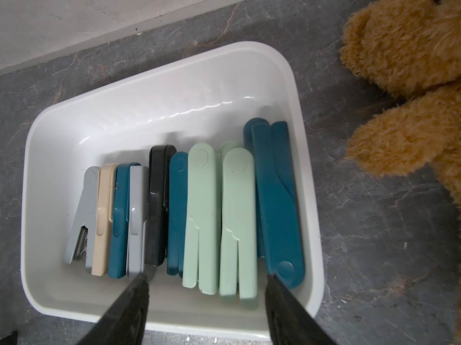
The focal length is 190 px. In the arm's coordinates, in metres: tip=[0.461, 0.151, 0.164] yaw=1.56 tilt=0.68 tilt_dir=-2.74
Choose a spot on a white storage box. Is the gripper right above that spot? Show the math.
White storage box: pixel (152, 98)
Going straight down, the gripper lands at: (240, 245)
Gap right in the image ~ -0.107 m
Gap up in the image ~ 0.156 m
Image right, in the arm's axes = (cos(yaw), sin(yaw)) = (cos(1.56), sin(1.56)) = (0.011, 1.000)
Image up, in the arm's axes = (-sin(yaw), cos(yaw)) = (-1.000, 0.011)
Move = gap right * image right + gap up * image up = -0.107 * (0.011, 1.000) + 0.156 * (-1.000, 0.011) = (-0.157, -0.105) m
Target = tip + move = (0.461, 0.151) + (-0.157, -0.105) = (0.304, 0.046) m
Length of the move = sqrt((-0.157)**2 + (-0.105)**2) = 0.189 m
Lined up (within 0.02 m)? 0.189 >= 0.02, so no
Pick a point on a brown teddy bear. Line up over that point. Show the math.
Brown teddy bear: pixel (421, 89)
Going straight down, the gripper lands at: (240, 245)
Gap right in the image ~ 0.153 m
Gap up in the image ~ 0.127 m
Image right, in the arm's axes = (cos(yaw), sin(yaw)) = (cos(1.56), sin(1.56)) = (0.011, 1.000)
Image up, in the arm's axes = (-sin(yaw), cos(yaw)) = (-1.000, 0.011)
Move = gap right * image right + gap up * image up = 0.153 * (0.011, 1.000) + 0.127 * (-1.000, 0.011) = (-0.125, 0.154) m
Target = tip + move = (0.461, 0.151) + (-0.125, 0.154) = (0.336, 0.305) m
Length of the move = sqrt((-0.125)**2 + 0.154**2) = 0.198 m
Already lined up (within 0.02 m)? 0.198 >= 0.02, so no
